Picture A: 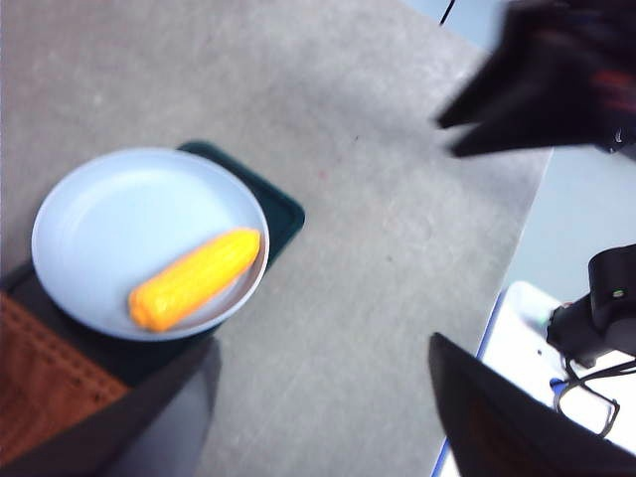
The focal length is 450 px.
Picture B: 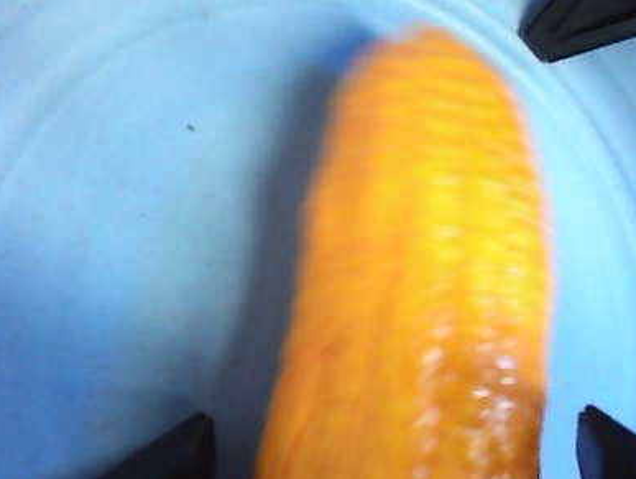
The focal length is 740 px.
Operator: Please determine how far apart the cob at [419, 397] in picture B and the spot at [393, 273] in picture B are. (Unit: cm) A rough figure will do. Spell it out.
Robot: two centimetres
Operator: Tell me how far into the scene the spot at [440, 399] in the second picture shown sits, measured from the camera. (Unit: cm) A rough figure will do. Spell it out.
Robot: eleven centimetres
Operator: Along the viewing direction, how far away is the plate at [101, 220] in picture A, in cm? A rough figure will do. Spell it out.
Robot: forty-four centimetres
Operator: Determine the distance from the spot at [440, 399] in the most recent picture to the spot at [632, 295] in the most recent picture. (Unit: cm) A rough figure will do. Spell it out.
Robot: ten centimetres
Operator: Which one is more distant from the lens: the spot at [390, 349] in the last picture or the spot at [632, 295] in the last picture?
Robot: the spot at [632, 295] in the last picture
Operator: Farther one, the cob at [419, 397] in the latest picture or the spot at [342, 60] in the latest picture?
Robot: the spot at [342, 60] in the latest picture
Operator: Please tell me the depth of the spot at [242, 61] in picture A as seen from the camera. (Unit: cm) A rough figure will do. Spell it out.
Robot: sixty-three centimetres
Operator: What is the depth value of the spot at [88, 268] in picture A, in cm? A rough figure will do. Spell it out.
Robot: forty-one centimetres
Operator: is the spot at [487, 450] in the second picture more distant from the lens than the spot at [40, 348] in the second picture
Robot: no
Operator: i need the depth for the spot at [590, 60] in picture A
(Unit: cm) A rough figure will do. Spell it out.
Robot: nineteen centimetres
